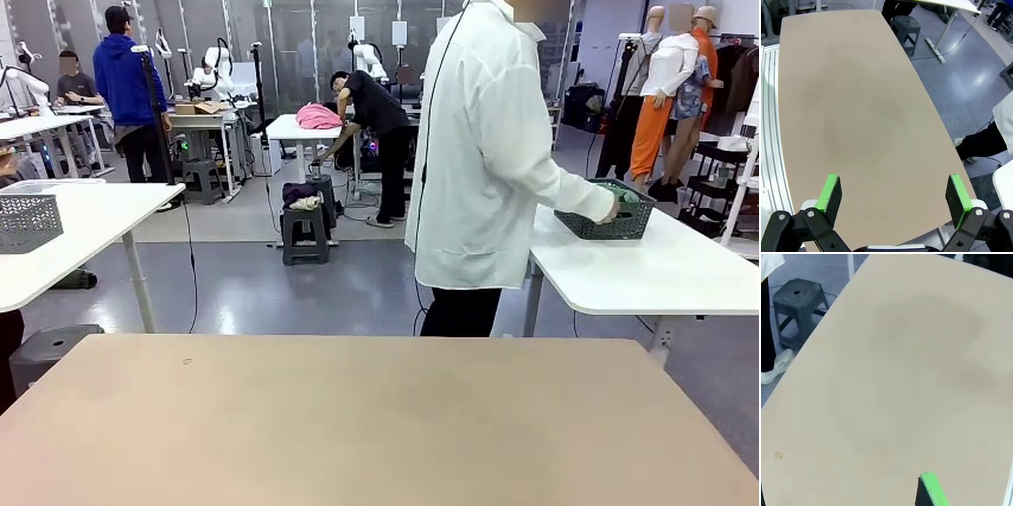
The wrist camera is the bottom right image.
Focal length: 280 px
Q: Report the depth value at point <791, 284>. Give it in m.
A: around 1.66 metres
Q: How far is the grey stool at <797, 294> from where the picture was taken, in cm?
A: around 159 centimetres
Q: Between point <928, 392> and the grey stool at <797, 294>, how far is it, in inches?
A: around 49 inches
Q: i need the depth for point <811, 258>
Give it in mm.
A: around 2587 millimetres
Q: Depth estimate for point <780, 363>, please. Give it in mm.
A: around 1719 millimetres
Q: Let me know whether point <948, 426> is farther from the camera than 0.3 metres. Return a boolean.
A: true
